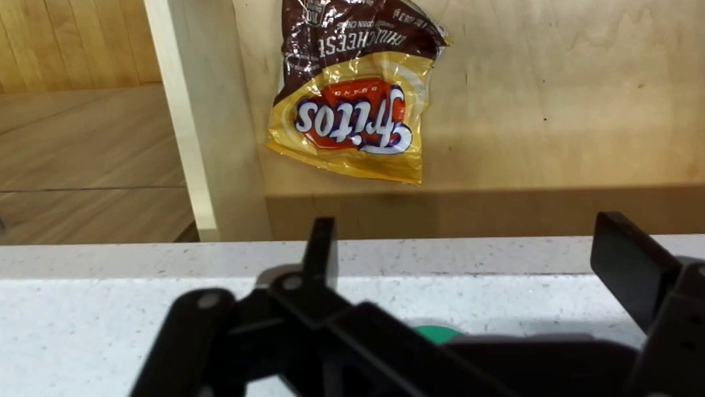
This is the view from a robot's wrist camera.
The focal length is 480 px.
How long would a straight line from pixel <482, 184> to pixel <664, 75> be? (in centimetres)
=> ~13.5 cm
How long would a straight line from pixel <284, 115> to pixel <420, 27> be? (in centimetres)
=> ~11.0 cm
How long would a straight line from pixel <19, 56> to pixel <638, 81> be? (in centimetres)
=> ~125.7 cm
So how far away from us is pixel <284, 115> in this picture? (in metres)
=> ~0.335 m
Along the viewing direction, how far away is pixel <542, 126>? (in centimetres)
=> ~32.4 cm
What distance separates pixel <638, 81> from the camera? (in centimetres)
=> ~30.2 cm
